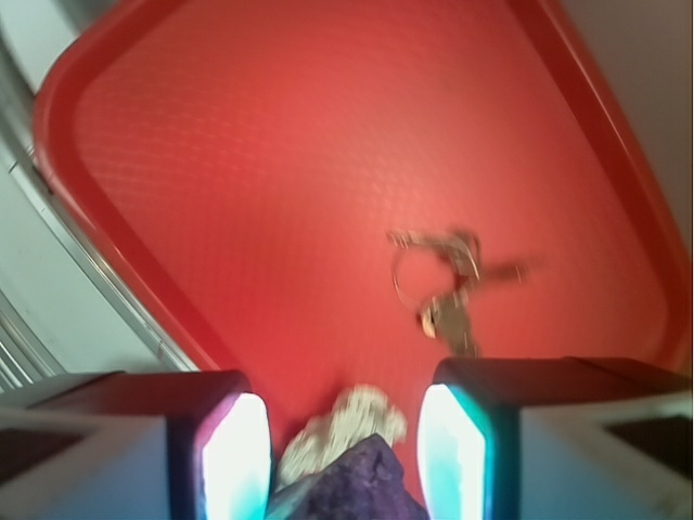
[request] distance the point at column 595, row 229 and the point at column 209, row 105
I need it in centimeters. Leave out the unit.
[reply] 26.5
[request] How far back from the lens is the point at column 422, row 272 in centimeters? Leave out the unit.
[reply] 23.4
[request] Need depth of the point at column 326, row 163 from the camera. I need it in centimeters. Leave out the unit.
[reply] 22.0
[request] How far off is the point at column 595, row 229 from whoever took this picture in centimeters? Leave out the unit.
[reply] 23.3
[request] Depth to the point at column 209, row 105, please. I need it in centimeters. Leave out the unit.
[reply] 21.2
